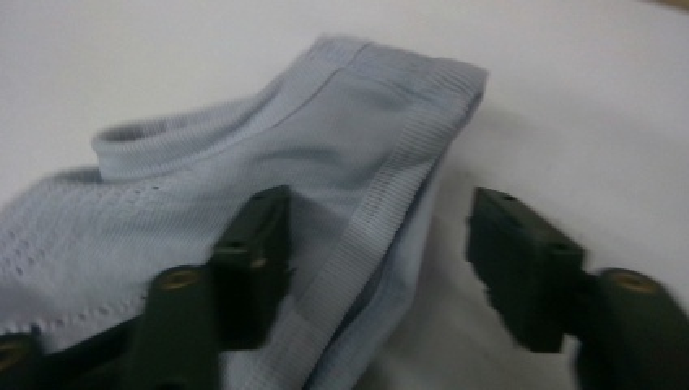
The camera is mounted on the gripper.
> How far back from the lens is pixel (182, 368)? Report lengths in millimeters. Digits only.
48
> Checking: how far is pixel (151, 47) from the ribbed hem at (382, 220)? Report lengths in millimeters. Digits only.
149
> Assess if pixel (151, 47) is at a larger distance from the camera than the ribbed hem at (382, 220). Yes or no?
yes
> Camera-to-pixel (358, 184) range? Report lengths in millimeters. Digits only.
115
